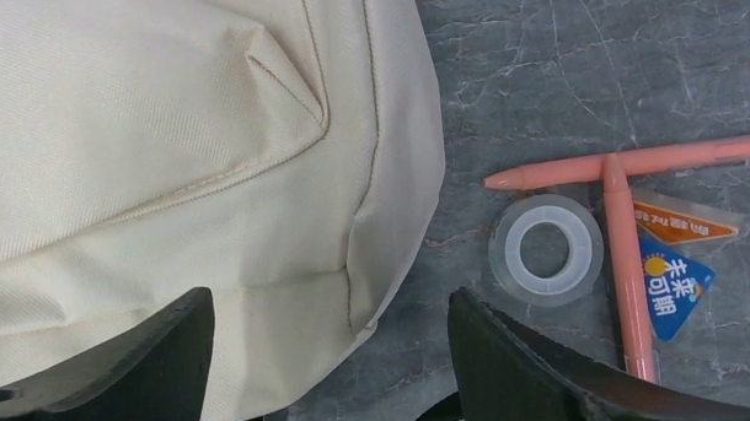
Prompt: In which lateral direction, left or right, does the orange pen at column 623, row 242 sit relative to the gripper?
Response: Right

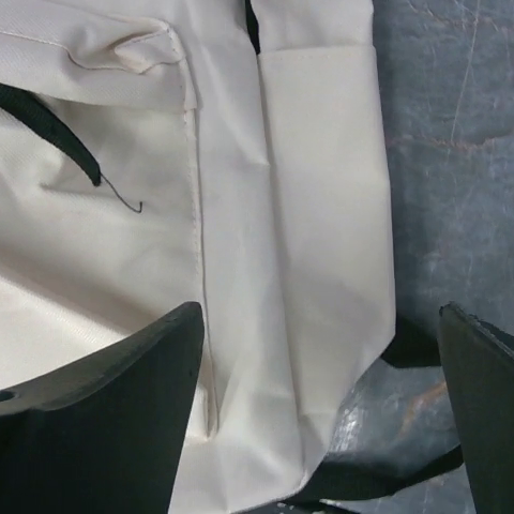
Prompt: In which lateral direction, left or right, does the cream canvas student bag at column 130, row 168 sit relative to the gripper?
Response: Left

